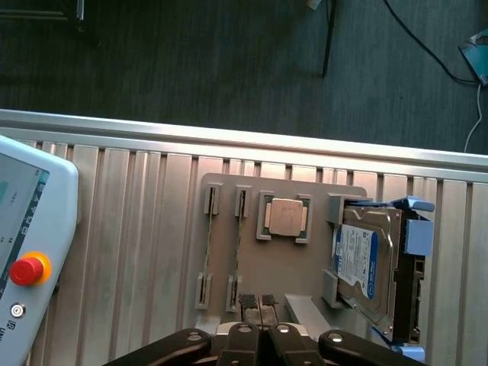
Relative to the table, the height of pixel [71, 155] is 0.0 inches.
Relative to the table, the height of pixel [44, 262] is 1.8 inches.
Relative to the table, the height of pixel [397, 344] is 6.2 inches.
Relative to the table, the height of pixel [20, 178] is 1.5 inches.
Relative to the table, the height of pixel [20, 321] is 1.4 inches.
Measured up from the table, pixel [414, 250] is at 6.4 inches.
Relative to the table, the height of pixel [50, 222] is 1.6 inches.
